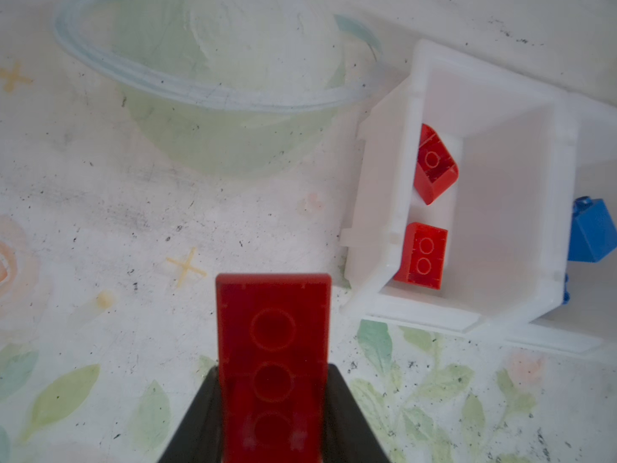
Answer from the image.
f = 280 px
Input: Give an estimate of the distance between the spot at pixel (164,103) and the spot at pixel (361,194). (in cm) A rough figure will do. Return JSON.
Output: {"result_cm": 18}
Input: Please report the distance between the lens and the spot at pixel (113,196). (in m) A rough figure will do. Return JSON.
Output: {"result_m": 0.20}
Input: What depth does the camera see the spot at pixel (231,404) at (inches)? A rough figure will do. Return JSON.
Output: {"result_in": 3}
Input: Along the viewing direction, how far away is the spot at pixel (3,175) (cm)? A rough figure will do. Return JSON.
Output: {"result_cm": 18}
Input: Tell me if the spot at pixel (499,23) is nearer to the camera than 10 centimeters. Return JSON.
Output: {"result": false}
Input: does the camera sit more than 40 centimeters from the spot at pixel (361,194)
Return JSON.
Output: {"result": false}
